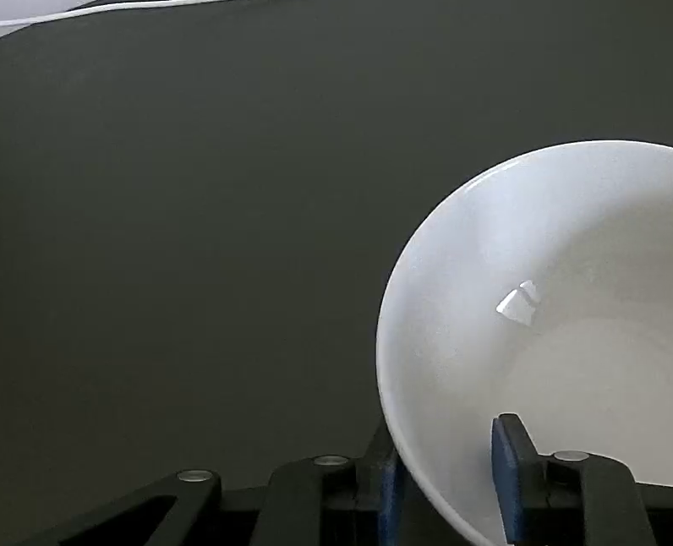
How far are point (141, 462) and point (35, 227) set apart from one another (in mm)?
167

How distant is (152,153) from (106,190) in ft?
0.105

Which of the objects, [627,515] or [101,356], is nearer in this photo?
[627,515]

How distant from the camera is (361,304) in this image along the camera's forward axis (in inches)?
9.66

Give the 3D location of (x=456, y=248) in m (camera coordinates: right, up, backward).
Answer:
(0.032, 0.007, -0.168)

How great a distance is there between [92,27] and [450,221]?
415 millimetres

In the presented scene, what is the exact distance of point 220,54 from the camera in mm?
379

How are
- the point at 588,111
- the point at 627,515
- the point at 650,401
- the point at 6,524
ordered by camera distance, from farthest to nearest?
the point at 588,111, the point at 6,524, the point at 650,401, the point at 627,515

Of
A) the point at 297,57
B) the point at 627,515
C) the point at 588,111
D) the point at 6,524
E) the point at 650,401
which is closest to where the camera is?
the point at 627,515

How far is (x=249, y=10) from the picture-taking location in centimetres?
40.4

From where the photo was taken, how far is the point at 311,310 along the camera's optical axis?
25.0cm

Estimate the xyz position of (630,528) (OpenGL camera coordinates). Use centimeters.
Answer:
(3.8, -3.5, -7.3)

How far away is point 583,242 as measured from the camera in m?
0.177

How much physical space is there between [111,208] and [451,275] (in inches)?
8.48

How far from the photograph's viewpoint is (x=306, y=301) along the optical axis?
0.830ft

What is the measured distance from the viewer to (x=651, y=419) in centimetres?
16.5

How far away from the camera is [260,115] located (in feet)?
1.081

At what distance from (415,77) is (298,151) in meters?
0.075

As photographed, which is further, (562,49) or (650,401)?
(562,49)

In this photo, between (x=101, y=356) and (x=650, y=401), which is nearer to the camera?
(x=650, y=401)

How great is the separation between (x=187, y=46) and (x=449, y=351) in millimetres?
314

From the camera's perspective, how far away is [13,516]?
8.88 inches

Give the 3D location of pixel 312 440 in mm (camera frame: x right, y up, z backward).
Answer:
(-9, -58, -216)
